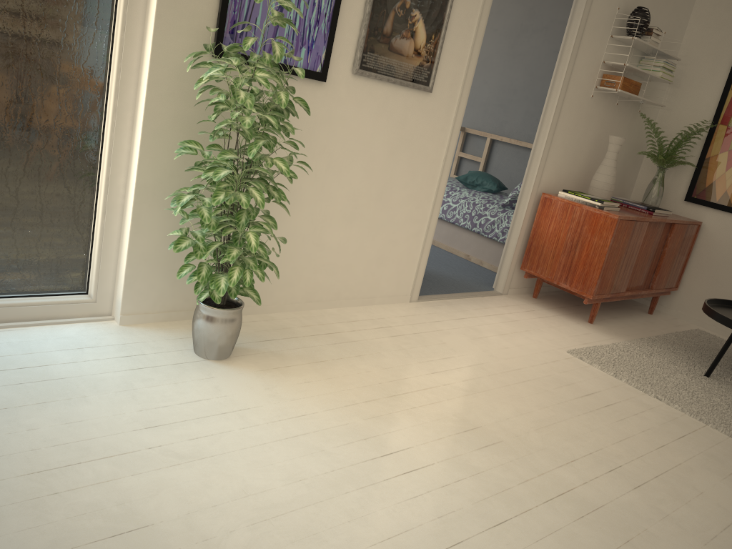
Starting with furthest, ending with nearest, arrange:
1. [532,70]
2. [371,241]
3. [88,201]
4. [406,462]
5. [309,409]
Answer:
[532,70]
[371,241]
[88,201]
[309,409]
[406,462]

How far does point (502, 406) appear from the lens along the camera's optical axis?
261cm

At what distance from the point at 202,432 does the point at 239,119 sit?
1.00m

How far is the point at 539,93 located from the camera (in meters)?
5.59

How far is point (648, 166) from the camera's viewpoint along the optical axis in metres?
4.89

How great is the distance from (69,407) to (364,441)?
0.93 meters

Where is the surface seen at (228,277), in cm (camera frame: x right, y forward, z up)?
(-48, 222, -3)

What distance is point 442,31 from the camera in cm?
313

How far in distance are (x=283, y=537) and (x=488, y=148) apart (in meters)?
4.91

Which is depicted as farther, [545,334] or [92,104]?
[545,334]

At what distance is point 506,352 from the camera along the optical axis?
3.24 meters

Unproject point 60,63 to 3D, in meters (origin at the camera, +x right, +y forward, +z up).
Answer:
(-1.07, 2.22, 0.72)

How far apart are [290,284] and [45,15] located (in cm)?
150

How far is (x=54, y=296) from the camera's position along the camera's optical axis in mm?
2481

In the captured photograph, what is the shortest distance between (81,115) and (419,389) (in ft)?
5.48

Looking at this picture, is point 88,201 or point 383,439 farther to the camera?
point 88,201

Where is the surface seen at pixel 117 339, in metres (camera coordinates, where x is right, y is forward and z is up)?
(-0.96, 2.45, -0.27)

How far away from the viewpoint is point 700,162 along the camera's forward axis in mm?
4584

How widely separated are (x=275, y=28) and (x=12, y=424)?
67.9 inches

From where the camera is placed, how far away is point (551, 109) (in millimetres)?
3972

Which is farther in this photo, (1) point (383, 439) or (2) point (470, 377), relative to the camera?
(2) point (470, 377)

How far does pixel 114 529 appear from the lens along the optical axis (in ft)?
4.94

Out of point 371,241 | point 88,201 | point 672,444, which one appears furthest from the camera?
point 371,241
